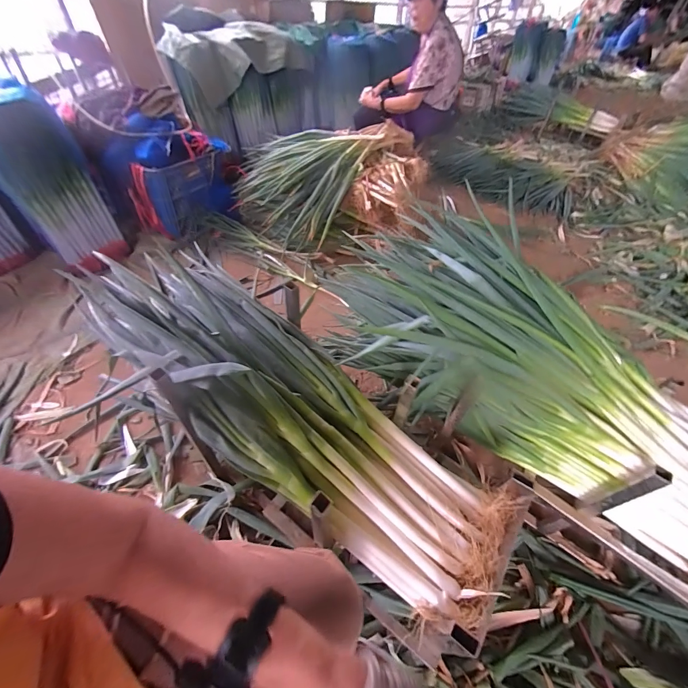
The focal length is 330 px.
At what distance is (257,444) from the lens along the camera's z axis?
1.957ft

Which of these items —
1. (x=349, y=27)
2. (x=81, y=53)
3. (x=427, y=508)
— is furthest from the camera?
(x=349, y=27)

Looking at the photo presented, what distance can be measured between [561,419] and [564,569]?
1.397 feet

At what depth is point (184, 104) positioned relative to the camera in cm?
144.4

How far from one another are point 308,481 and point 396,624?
0.902 feet

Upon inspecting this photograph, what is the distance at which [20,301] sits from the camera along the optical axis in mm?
1139

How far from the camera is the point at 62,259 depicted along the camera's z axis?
3.956ft

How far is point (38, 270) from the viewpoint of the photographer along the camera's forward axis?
3.980 ft

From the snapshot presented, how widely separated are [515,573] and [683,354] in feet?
3.500

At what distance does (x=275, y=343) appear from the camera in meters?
0.719

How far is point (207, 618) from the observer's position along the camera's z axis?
27.0 centimetres

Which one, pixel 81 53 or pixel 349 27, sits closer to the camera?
pixel 81 53

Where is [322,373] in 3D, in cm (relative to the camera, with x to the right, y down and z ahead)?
(-4.7, 6.3, 71.0)

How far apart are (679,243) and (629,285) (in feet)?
1.146

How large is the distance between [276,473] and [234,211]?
1388mm

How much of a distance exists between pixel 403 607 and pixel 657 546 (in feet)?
1.687

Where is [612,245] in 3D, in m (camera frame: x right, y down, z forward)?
(1.352, -0.494, 1.640)

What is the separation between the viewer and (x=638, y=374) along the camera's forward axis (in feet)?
2.128

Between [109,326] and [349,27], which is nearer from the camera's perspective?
[109,326]

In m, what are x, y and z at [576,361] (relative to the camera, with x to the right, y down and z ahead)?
(0.431, 0.033, 0.605)

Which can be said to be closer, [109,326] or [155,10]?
[109,326]

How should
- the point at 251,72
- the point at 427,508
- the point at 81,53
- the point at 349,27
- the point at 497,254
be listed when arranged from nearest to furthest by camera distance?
1. the point at 427,508
2. the point at 497,254
3. the point at 81,53
4. the point at 251,72
5. the point at 349,27

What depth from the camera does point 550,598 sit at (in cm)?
68.0
